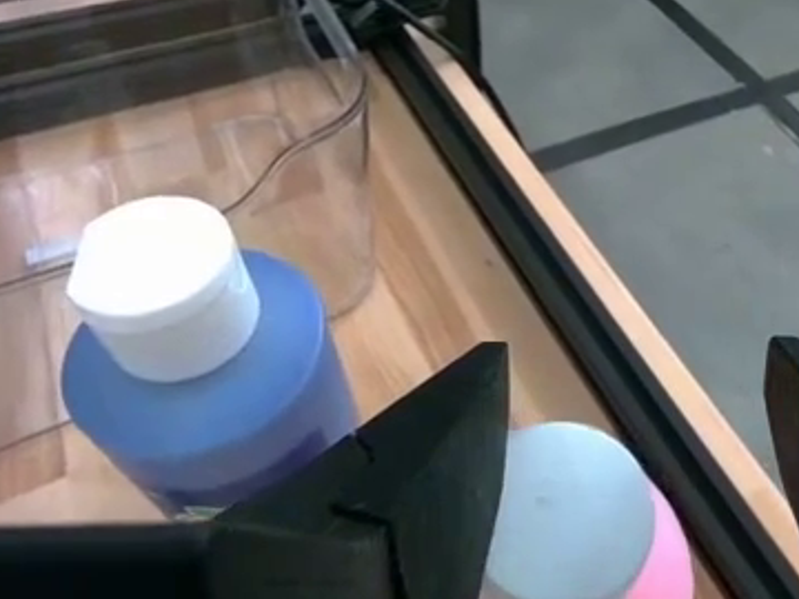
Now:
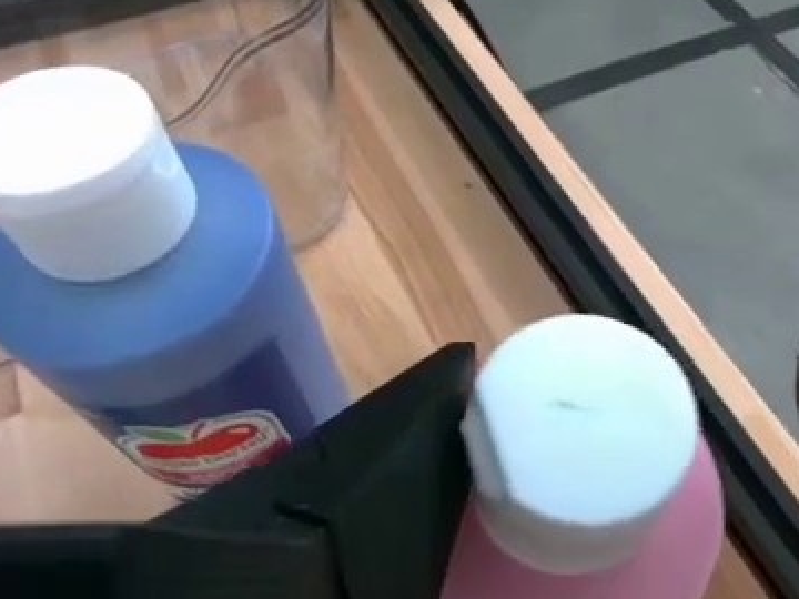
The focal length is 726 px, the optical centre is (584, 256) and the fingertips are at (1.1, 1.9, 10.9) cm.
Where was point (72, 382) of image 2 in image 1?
[144, 468]
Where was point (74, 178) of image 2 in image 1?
[166, 301]
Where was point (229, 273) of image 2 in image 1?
[286, 374]
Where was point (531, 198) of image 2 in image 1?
[550, 280]
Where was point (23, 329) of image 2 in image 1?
[108, 421]
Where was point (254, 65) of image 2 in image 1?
[300, 157]
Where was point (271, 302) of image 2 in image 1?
[319, 394]
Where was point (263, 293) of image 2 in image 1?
[313, 389]
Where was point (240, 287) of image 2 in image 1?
[296, 386]
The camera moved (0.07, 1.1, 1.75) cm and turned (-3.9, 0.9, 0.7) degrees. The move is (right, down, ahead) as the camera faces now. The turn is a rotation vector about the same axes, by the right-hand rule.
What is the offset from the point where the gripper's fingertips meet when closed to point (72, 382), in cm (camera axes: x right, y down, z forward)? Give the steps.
Same point in image 1: (144, 468)
Lens distortion: small
Corrected for the turn = (144, 468) rotated by (3.9, -0.9, -0.7) degrees = (139, 422)
Disparity in x = 139 - 72 = 67 px
Pixels from centre = 139 - 584 = -445 px
Depth = (focal length · move right - pixels from centre · move ahead) / disparity = (726 · 0.07 - (-445) · 1.75) / 67 = (50.82 - (-778.75)) / 67 = 829.57 / 67 = 12.4 cm
Right of the camera ≈ -8.9 cm
Down from the camera ≈ 2.2 cm
Offset = (right, down, depth) - fingertips = (-8.9, 2.2, 12.4) - (1.1, 1.9, 10.9) = (-10.0, 0.3, 1.5) cm
Between the fingers? no
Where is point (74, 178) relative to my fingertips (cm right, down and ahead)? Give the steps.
Same point in image 1: (166, 301)
Lens distortion: small
Corrected for the turn = (166, 301) rotated by (3.9, -0.9, -0.7) degrees = (152, 257)
Disparity in y = 257 - 178 = 79 px
Pixels from centre = 257 - 256 = 1 px
Depth = (focal length · move down - pixels from centre · move ahead) / disparity = (726 · 1.1 - 1 · 1.75) / 79 = (798.6 - 1.75) / 79 = 796.85 / 79 = 10.1 cm
Right of the camera = (x - centre x) · depth / focal length = (74 - 584) · 10.1 / 726 = -7.1 cm
Down from the camera = (y - centre y) · depth / focal length = (178 - 256) · 10.1 / 726 = -1.1 cm
Offset = (right, down, depth) - fingertips = (-7.1, -1.1, 10.1) - (1.1, 1.9, 10.9) = (-8.2, -3.0, -0.8) cm
Between the fingers? no
